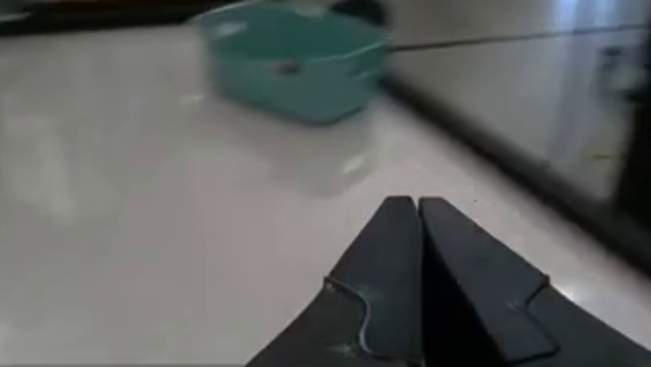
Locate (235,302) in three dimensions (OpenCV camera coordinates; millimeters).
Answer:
(-44, 58, 343)

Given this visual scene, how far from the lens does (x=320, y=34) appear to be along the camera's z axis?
24.24 inches

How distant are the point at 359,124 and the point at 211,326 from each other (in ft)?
0.829

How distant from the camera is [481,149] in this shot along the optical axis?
0.490 metres

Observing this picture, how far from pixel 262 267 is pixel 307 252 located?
0.092ft

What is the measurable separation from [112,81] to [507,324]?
1.871 feet

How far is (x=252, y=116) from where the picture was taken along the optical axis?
21.22 inches

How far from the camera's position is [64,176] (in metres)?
0.442

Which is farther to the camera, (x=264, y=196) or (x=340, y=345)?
(x=264, y=196)

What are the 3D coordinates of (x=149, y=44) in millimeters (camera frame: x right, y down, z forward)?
(-179, -142, 678)

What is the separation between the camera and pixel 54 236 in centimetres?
38.4

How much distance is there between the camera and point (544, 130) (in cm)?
245.8

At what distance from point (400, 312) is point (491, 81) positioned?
2953mm

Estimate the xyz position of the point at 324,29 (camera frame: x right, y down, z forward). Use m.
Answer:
(-0.001, -0.143, 0.612)

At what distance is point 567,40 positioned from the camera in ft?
11.456

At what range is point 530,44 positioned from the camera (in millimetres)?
3405

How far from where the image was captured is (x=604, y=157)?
2.283 m

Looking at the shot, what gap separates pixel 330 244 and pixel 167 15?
45.0cm

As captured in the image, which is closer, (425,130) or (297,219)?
(297,219)

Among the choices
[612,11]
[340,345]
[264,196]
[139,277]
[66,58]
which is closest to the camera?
[340,345]

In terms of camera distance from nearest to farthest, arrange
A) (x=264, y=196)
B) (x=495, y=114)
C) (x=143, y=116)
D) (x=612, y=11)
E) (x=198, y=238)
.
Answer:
(x=198, y=238)
(x=264, y=196)
(x=143, y=116)
(x=495, y=114)
(x=612, y=11)

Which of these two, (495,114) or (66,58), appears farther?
(495,114)

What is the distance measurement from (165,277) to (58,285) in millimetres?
52
